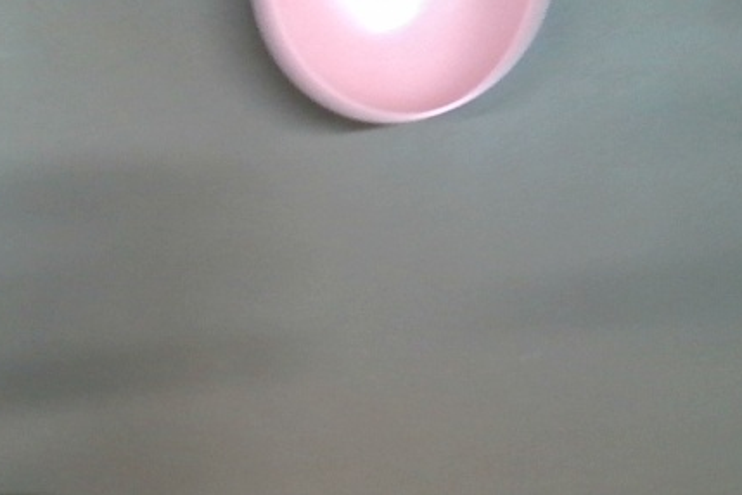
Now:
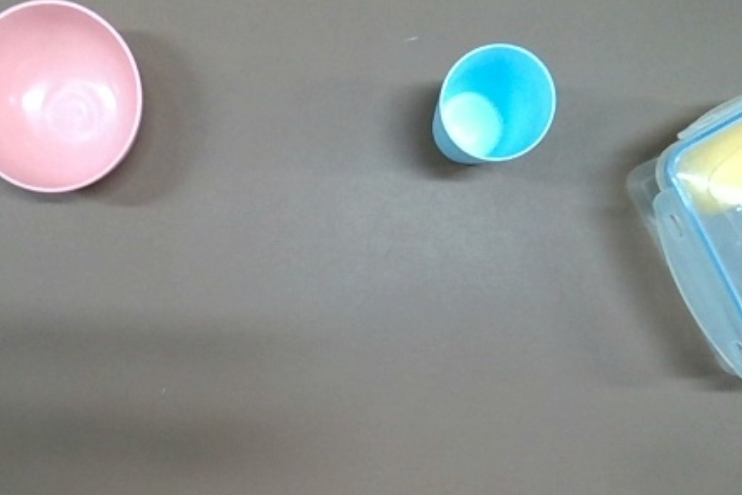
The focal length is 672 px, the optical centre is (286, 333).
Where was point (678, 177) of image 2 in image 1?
out of view
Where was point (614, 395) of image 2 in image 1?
out of view
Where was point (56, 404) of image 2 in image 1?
[396, 398]
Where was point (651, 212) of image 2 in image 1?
out of view
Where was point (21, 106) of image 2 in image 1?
out of view
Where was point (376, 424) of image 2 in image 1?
out of view
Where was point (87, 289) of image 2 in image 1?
[427, 245]
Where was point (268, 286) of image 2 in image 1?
[676, 199]
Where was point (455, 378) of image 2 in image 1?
out of view
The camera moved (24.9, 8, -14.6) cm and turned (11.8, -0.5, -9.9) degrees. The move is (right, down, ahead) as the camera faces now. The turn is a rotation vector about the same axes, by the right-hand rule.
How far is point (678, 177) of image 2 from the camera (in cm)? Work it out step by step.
Match in image 1: out of view, so can't triangulate
Estimated depth ~ 45.4 cm
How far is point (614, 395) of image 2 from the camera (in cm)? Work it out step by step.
Match in image 1: out of view, so can't triangulate
Estimated depth ~ 53.7 cm
